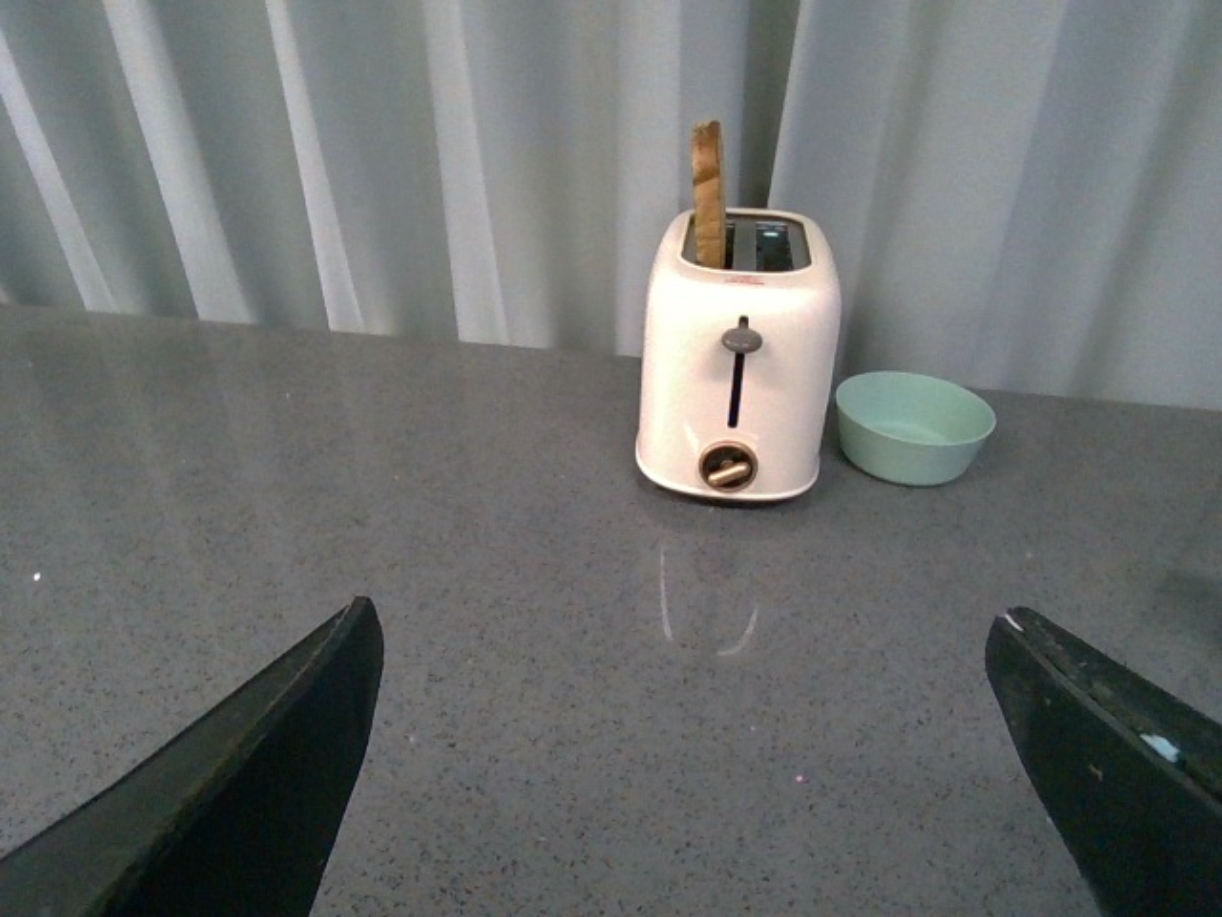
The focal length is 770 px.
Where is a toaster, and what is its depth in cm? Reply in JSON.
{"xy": [739, 339], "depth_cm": 44.8}
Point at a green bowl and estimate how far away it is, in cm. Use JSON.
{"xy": [892, 440], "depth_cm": 55.2}
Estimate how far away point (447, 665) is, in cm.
41.8
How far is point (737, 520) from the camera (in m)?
0.54
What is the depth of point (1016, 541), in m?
0.52
